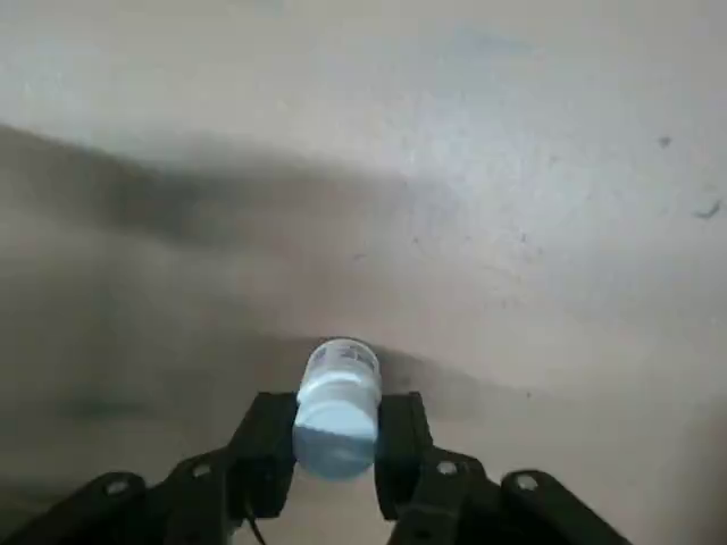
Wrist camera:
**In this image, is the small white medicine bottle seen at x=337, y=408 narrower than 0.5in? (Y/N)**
N

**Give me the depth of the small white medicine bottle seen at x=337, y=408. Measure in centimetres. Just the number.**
13.0

